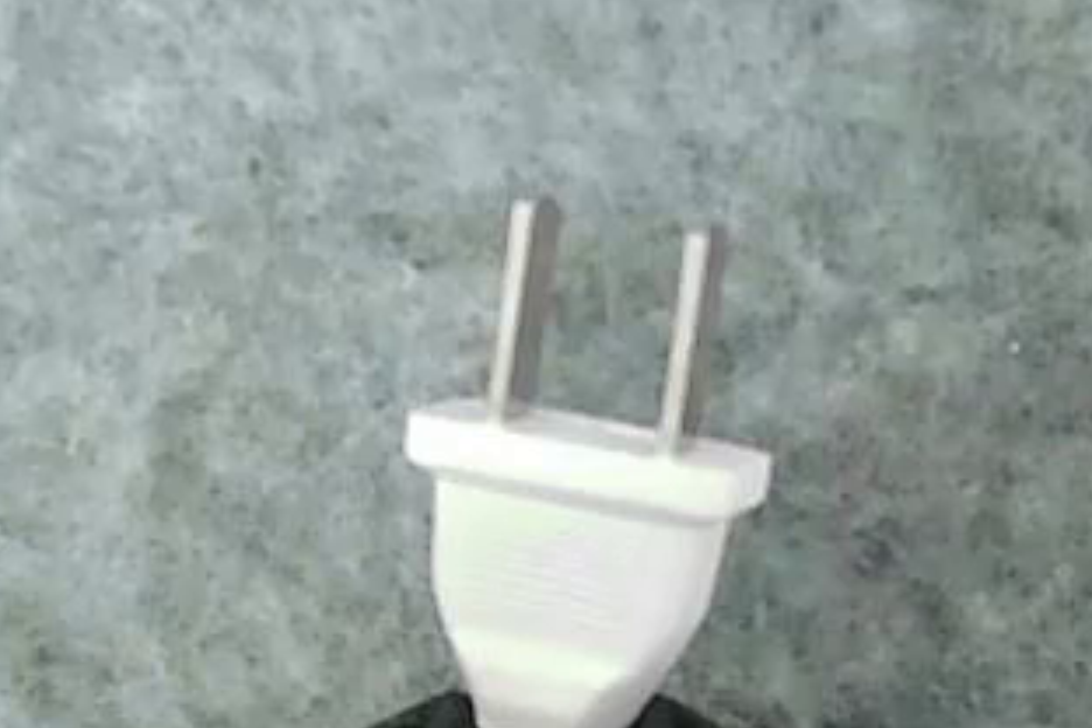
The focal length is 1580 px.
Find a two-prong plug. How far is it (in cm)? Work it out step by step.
Position in the image: (575, 533)
Opposite edges: (433, 514), (702, 623)
Apparent size = √((702 − 433)² + (623 − 514)²) = 290 px
Actual size ≈ 2.1 cm
Distance from the camera = focal length × actual size / apparent size = 1580 × 2.1 / 290 = 11.4 cm
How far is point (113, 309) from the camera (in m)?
0.139
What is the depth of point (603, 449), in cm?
10.9
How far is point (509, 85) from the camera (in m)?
0.138
